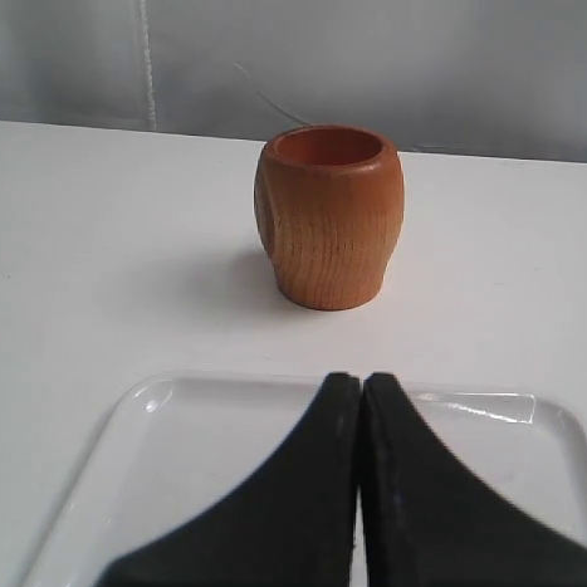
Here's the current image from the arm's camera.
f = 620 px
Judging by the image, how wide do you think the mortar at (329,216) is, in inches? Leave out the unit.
3.9
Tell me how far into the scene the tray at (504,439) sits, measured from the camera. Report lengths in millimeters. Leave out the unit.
349
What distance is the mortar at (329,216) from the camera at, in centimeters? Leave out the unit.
39.0
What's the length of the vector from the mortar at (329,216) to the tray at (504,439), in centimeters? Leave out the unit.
16.8
